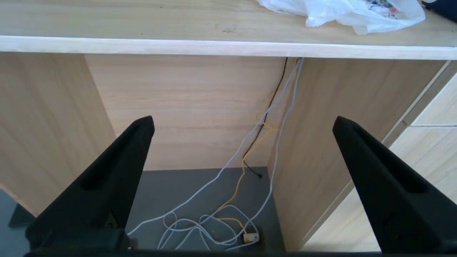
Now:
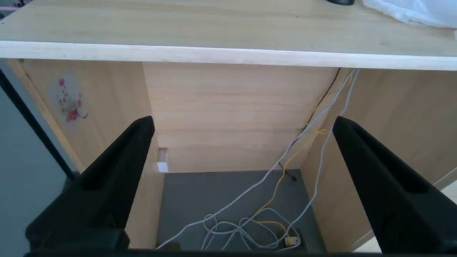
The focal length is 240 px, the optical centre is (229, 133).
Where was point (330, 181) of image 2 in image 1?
[286, 178]
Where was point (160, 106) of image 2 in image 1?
[111, 102]
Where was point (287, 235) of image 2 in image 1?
[244, 231]
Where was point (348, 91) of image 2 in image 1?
[295, 86]
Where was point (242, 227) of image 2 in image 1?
[201, 224]
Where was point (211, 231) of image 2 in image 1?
[169, 228]
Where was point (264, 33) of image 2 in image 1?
[93, 22]
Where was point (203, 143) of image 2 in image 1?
[162, 140]
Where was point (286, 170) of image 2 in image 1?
[251, 168]
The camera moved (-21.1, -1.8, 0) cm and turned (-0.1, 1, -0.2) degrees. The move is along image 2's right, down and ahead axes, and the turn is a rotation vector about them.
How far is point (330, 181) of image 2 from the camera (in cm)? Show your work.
Same point in image 1: (286, 178)
Lens distortion: small
Without the rotation = (286, 178) rotated by (0.1, -1, 0.2) degrees = (281, 178)
Parallax in x = 281 - 330 = -49 px
Pixels from centre = 281 - 229 = 52 px
Depth = (focal length × move right - pixels from centre × move ahead) / parallax = (240 × (-21.1) - 52 × 0) / (-49) = (-5064 - 0) / (-49) = -5064 / (-49) = 103.3 cm
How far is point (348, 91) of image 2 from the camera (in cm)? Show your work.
Same point in image 1: (295, 86)
Lens distortion: small
Without the rotation = (295, 86) rotated by (0.1, -1, 0.2) degrees = (291, 86)
Parallax in x = 291 - 348 = -57 px
Pixels from centre = 291 - 229 = 62 px
Depth = (focal length × move right - pixels from centre × move ahead) / parallax = (240 × (-21.1) - 62 × 0) / (-57) = (-5064 - 0) / (-57) = -5064 / (-57) = 88.8 cm
